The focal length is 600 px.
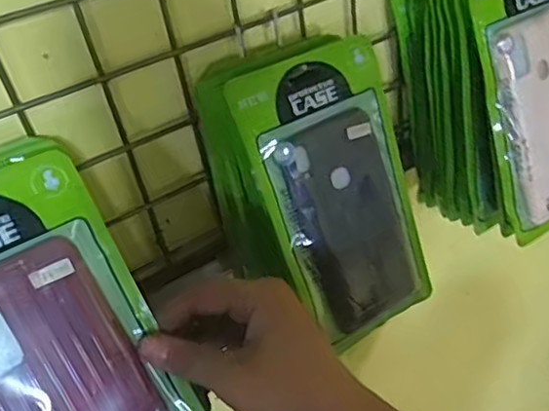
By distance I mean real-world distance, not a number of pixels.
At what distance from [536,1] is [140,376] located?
0.375 metres

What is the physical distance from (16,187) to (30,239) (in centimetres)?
2.7

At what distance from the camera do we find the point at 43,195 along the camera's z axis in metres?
0.314

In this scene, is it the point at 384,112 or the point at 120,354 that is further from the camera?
the point at 384,112

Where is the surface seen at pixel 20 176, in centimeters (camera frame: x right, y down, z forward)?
(-12.6, -1.4, 31.4)

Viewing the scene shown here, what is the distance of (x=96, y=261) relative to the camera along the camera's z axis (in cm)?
32.1

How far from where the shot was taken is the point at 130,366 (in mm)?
320

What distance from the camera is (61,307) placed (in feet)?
1.013

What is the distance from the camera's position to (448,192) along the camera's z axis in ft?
1.729

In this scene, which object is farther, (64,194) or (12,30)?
(12,30)

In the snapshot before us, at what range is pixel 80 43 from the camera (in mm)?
374

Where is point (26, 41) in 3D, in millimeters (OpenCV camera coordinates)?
(-142, -95, 366)

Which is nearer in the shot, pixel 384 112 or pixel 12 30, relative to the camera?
pixel 12 30

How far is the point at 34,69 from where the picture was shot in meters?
0.375

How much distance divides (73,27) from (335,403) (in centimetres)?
26.4

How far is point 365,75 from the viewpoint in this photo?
0.413 meters

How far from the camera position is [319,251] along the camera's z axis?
0.422 metres

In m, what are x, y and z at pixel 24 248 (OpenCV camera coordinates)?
(-0.122, 0.022, 0.307)

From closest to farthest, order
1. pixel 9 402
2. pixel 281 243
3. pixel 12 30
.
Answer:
pixel 9 402, pixel 12 30, pixel 281 243

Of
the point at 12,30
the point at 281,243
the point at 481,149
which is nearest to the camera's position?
the point at 12,30

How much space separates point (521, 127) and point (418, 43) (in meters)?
0.108

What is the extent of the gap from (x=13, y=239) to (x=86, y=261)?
0.117ft

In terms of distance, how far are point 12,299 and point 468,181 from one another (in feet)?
1.176
